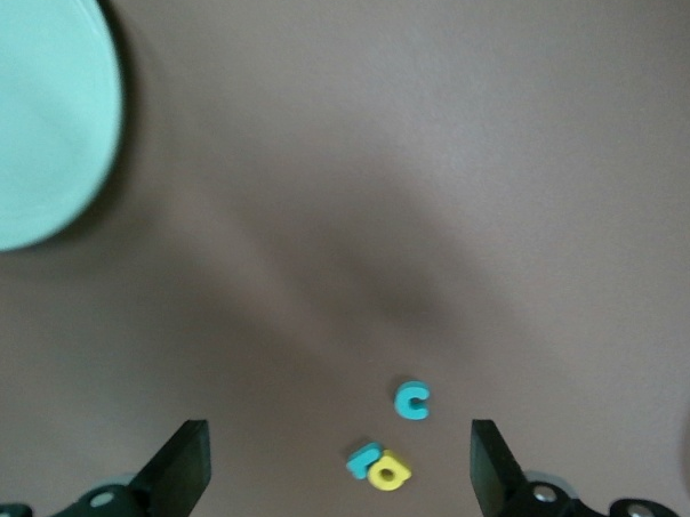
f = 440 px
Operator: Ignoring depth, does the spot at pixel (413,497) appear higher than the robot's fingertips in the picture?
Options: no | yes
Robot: no
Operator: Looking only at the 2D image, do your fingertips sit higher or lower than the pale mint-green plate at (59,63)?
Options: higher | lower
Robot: lower
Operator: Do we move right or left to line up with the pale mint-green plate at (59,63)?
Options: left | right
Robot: left
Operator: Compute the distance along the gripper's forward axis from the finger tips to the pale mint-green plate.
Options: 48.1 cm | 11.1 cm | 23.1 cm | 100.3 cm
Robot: 11.1 cm
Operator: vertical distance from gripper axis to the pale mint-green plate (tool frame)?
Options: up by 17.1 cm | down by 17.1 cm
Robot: up by 17.1 cm
